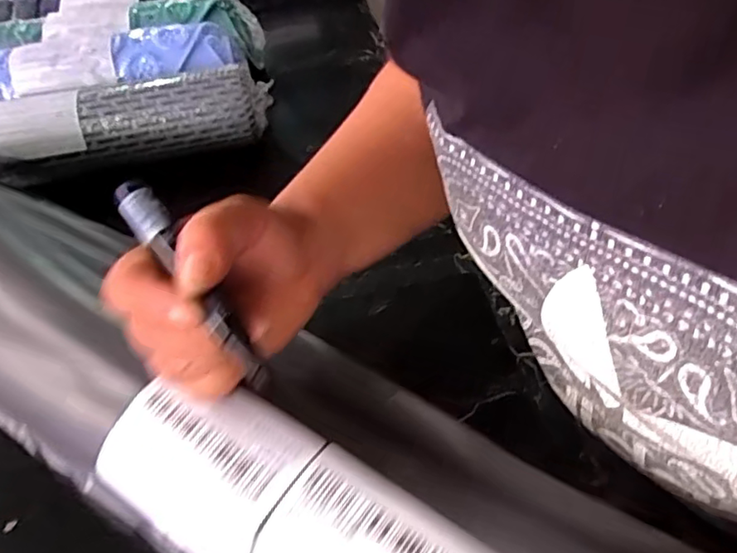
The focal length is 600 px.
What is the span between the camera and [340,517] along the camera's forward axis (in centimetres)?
26.7

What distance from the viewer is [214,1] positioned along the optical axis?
2.431 ft

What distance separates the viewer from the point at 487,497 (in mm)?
310

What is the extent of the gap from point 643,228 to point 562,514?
6.74 inches

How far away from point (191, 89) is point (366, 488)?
47.2 cm

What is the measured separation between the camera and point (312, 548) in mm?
265

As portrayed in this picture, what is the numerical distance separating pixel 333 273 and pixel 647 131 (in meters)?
0.206

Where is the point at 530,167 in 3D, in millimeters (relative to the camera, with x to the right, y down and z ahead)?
(63, -43, 226)

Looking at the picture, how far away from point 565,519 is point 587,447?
0.308 ft

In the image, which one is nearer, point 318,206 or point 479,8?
point 479,8

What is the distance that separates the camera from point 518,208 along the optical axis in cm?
23.6

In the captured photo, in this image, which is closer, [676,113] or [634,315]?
[676,113]

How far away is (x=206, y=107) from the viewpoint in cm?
61.1

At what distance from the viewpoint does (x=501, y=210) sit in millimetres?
246

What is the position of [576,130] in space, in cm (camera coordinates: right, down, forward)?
(7.5, -5.2, 20.5)

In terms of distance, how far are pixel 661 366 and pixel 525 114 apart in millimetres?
105

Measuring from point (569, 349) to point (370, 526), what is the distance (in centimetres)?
11.4

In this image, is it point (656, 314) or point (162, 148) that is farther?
point (162, 148)

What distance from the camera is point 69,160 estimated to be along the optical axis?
0.605 m

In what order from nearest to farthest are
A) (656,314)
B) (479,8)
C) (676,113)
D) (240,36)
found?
(676,113), (656,314), (479,8), (240,36)

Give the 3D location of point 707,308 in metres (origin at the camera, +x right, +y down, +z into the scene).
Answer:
(0.108, 0.010, 0.180)

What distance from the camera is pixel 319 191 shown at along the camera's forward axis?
0.359m

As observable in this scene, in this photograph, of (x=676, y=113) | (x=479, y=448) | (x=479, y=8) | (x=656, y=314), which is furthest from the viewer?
(x=479, y=448)
